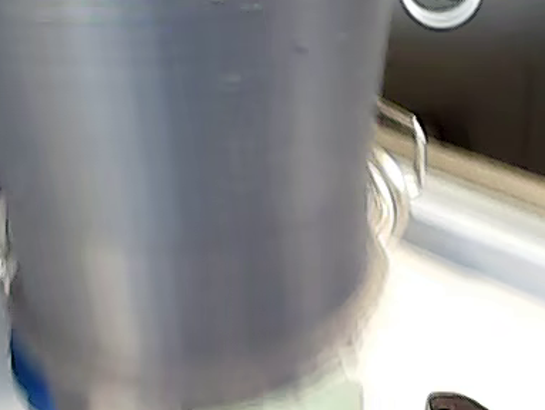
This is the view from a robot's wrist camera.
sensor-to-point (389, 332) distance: 24.4 centimetres
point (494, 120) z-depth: 55.3 centimetres
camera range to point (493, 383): 22.4 centimetres
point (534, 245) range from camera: 25.3 centimetres
